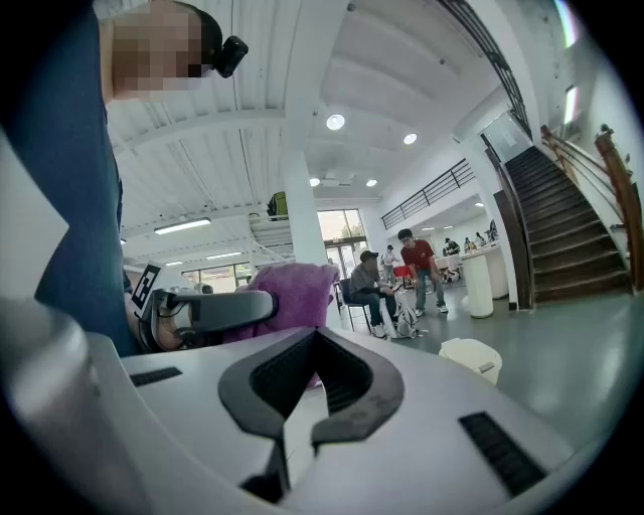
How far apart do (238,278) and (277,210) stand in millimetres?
4724

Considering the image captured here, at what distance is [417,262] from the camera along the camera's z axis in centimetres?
202.1

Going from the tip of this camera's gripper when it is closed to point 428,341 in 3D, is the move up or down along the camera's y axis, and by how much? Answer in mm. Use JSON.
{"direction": "down", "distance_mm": 868}

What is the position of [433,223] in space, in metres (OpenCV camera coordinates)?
(5.532, -1.484, 6.396)

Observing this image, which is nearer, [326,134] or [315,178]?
[326,134]

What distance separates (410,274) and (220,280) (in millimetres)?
6512

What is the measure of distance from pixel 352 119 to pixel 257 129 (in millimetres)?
4535

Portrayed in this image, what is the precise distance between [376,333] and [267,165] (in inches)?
110.01

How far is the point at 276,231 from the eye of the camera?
1.861m

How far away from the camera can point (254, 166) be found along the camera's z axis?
1939 millimetres

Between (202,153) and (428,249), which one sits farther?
(428,249)

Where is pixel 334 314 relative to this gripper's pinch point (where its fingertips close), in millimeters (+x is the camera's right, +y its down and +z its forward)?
(134, 485, 1190)

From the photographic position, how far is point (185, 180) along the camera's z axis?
1.676 meters

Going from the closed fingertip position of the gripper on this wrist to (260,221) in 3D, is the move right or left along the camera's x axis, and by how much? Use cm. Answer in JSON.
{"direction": "left", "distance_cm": 66.0}

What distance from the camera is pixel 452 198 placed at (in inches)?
177.63

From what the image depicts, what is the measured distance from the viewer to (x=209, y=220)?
2410mm

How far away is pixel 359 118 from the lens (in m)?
4.082

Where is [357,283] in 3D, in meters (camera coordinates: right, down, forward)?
(0.537, 0.419, 2.130)

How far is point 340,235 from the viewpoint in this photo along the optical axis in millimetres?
7871

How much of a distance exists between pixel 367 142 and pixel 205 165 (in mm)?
5988

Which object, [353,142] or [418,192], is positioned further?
[418,192]

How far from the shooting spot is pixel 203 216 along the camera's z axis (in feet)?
8.512

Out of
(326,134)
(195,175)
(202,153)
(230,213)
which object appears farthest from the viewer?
(326,134)

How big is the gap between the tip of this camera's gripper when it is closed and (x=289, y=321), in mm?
34

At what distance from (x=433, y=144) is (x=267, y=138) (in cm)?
688.3

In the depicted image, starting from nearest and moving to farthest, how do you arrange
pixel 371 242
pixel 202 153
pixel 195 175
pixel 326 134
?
pixel 202 153
pixel 195 175
pixel 326 134
pixel 371 242

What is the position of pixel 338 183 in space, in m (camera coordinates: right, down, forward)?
(0.837, -3.236, 6.585)
